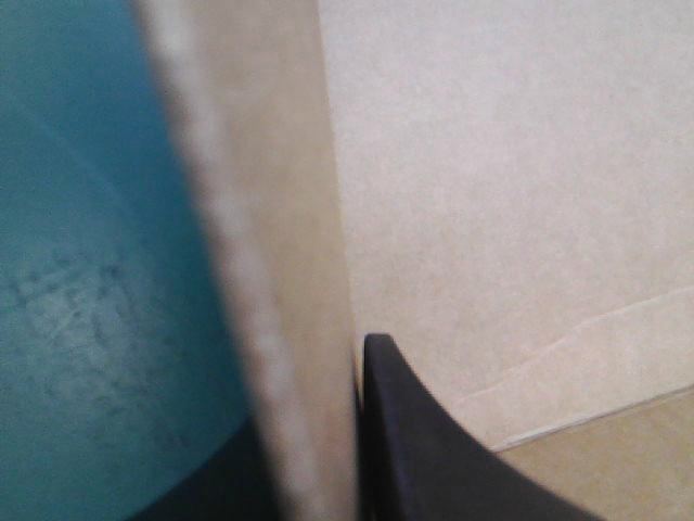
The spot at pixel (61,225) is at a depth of 164 millimeters.
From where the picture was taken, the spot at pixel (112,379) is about 174 millimeters away.
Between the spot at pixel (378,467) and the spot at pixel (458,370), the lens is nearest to the spot at pixel (378,467).
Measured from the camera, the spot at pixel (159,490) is 182 millimeters away.
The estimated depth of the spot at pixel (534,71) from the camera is 161 millimeters.
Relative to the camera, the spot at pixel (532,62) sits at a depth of 160 millimeters.
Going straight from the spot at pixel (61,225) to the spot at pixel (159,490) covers 94 millimeters.
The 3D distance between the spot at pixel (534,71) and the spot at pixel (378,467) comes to 125 millimeters.
